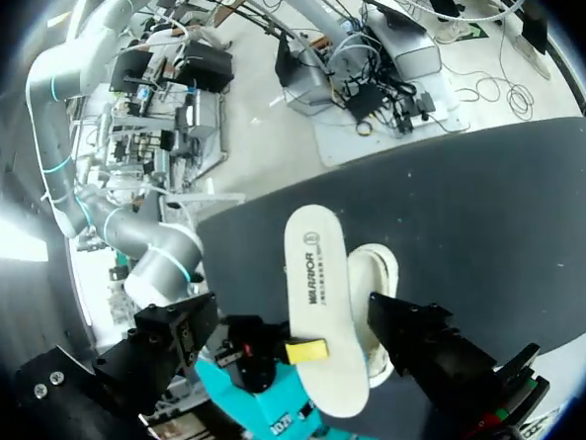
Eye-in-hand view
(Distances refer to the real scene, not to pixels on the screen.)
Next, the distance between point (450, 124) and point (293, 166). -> around 37.9 inches
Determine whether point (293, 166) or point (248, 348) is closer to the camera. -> point (248, 348)
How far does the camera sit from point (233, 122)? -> around 67.0 inches
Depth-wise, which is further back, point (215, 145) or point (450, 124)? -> point (215, 145)
